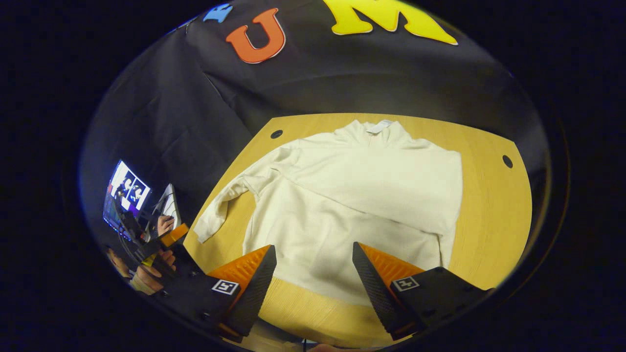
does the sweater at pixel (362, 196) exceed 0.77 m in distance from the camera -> No.
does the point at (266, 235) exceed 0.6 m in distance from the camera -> No.
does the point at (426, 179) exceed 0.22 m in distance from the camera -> Yes.
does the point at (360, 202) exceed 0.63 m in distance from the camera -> No.
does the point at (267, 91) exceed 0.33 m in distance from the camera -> Yes.
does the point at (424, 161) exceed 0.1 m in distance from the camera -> Yes.
